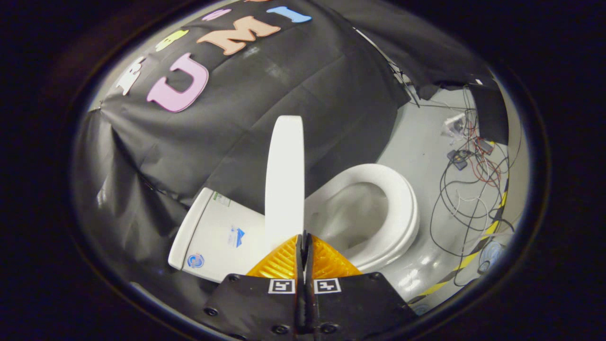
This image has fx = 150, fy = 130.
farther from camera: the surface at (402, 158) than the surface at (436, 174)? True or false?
True

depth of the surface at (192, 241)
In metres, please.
Approximately 0.275 m

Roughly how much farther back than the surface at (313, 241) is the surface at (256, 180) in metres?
Approximately 0.593 m

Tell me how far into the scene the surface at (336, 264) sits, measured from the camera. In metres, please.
Approximately 0.088 m

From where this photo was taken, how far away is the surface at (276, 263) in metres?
Approximately 0.090 m

